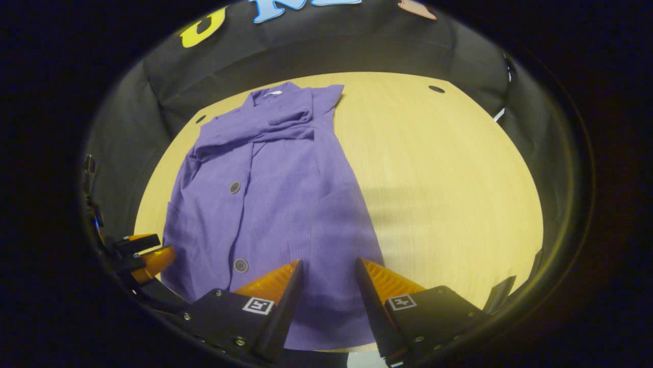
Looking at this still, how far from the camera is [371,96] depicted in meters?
0.313

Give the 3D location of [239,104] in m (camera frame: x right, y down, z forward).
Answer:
(-0.293, -0.316, 0.422)

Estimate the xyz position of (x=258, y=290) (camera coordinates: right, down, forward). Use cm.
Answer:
(-4.6, 7.7, 8.3)

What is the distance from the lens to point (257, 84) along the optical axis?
46.5 cm

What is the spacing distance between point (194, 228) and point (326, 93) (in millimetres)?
385

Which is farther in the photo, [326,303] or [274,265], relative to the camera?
[274,265]

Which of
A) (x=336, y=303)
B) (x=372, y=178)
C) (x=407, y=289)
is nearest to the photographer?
(x=407, y=289)

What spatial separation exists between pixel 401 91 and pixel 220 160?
45.3cm

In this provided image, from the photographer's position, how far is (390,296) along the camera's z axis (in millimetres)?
75

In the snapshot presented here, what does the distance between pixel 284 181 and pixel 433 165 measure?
0.211 m

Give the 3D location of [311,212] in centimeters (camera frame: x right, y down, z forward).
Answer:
(-1.7, 3.1, 18.1)

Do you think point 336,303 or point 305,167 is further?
point 305,167

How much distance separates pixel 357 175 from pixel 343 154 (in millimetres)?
35

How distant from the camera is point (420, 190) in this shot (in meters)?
0.182

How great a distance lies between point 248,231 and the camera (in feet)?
0.598

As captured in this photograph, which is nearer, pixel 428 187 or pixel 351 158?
pixel 428 187

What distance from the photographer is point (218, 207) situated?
0.673ft

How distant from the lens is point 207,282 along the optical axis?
14.1 centimetres

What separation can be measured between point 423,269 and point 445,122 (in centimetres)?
30.1

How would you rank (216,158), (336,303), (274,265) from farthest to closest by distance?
(216,158), (274,265), (336,303)

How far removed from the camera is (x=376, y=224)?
17.1cm

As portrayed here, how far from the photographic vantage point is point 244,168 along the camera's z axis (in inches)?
9.25

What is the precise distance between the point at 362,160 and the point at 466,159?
18.1 cm
